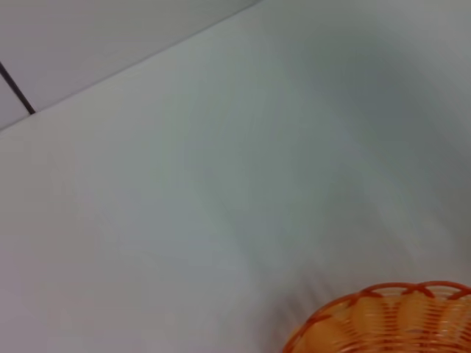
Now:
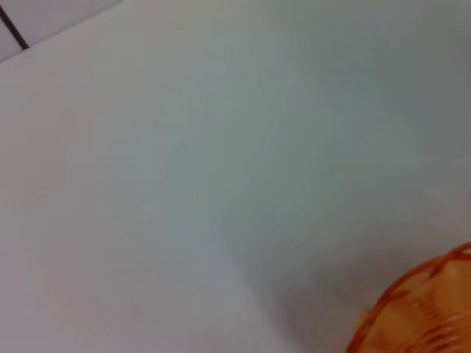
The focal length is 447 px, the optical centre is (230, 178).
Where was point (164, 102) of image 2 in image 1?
[147, 159]
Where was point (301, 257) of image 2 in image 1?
[253, 284]
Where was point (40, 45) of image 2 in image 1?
[48, 109]
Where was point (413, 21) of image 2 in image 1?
[343, 97]
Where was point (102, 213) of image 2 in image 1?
[97, 250]
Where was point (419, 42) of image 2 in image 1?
[347, 113]
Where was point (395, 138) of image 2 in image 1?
[326, 190]
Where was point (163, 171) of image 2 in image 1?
[146, 216]
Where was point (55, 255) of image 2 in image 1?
[59, 285]
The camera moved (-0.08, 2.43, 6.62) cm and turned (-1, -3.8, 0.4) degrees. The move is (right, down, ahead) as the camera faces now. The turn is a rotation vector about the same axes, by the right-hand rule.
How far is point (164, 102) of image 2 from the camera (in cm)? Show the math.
In image 1: (147, 159)
Lens distortion: small
Without the rotation = (147, 159) rotated by (1, 3.8, -0.4) degrees = (177, 152)
Disparity in y = 152 − 102 = 50 px
Pixels from centre = 152 − 178 = -26 px
Depth = (focal length × move down − pixels from centre × move ahead) / disparity = (447 × 2.43 − (-26) × 6.62) / 50 = (1086.21 − (-172.12)) / 50 = 1258.33 / 50 = 25.2 cm
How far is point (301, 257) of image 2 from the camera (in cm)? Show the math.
In image 1: (253, 284)
Lens distortion: small
Without the rotation = (253, 284) rotated by (1, 3.8, -0.4) degrees = (283, 276)
Disparity in y = 276 − 257 = 19 px
Pixels from centre = 276 − 178 = 98 px
Depth = (focal length × move down − pixels from centre × move ahead) / disparity = (447 × 2.43 − 98 × 6.62) / 19 = (1086.21 − 648.76) / 19 = 437.45 / 19 = 23.0 cm
